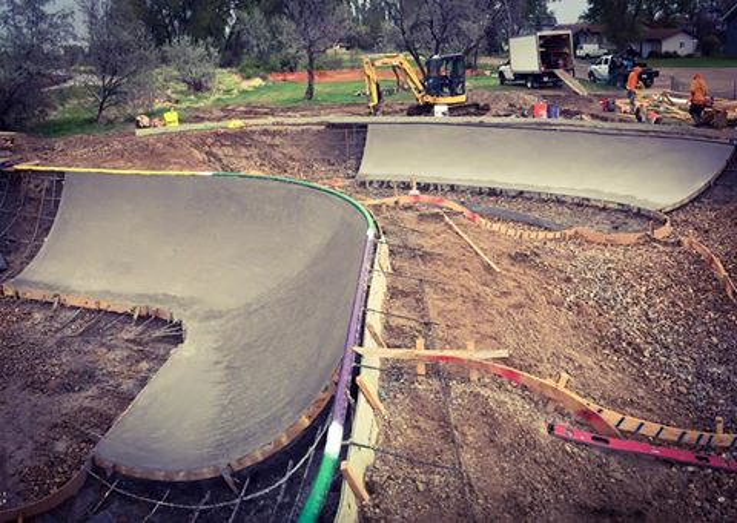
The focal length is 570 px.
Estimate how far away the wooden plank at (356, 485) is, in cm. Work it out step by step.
Edge pixels: (342, 461), (368, 503)
Real span ≈ 46.2 cm
Span in pixels = √((368 - 342)² + (503 - 461)²) = 49 px
Depth = focal length · real span / span in pixels = 570 · 46.2 / 49 = 537.4 cm
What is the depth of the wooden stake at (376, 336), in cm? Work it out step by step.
Edge pixels: (368, 323), (384, 348)
Real span ≈ 40.7 cm
Span in pixels = √((384 - 368)² + (348 - 323)²) = 30 px
Depth = focal length · real span / span in pixels = 570 · 40.7 / 30 = 773.3 cm
